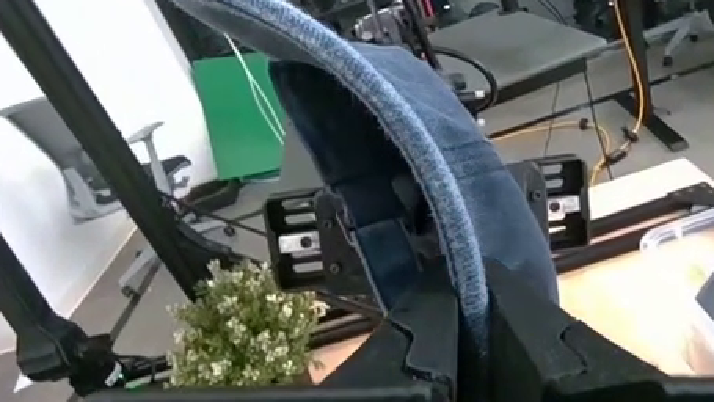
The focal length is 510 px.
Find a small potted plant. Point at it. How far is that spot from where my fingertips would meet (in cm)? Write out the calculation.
Where the fingertips would meet: at (470, 276), depth ≈ 10.9 cm
Small potted plant: at (237, 322), depth ≈ 57.0 cm
Ahead = object depth − fingertip depth = 57.0 − 10.9 = 46.1 cm
Right of the fingertips ≈ -21.7 cm
Down from the fingertips ≈ 13.1 cm
Total distance = √(ahead² + right² + down²) = √(46.1² + (-21.7)² + 13.1²) = 52.6 cm
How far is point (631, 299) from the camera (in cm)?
66.1
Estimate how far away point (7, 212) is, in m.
2.72
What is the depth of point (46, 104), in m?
2.68
